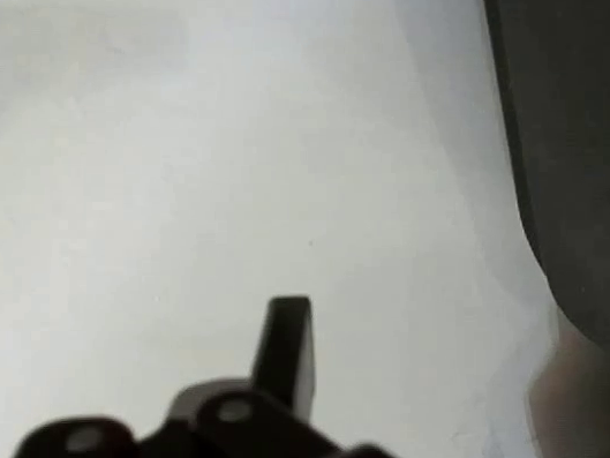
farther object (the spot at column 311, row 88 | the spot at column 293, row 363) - The spot at column 311, row 88.
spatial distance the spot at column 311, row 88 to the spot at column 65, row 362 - 0.195 meters.
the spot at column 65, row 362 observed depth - 0.438 meters.
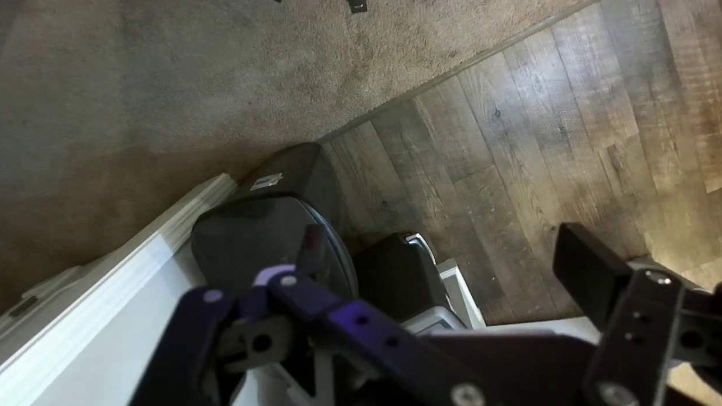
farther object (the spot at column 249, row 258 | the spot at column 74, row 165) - The spot at column 74, row 165.
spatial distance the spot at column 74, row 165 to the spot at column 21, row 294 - 0.589 meters.
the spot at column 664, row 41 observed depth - 1.311 meters.
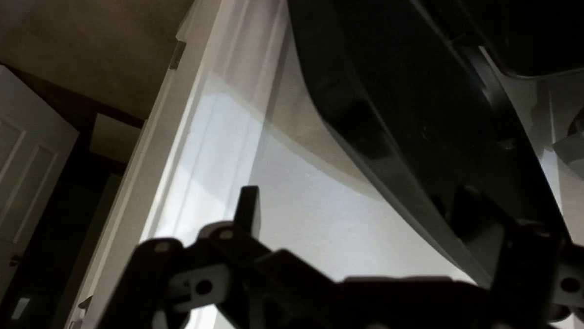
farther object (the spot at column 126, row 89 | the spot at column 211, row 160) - The spot at column 126, row 89.
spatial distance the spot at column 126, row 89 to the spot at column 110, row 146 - 0.628 meters.
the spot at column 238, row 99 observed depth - 0.283 meters.
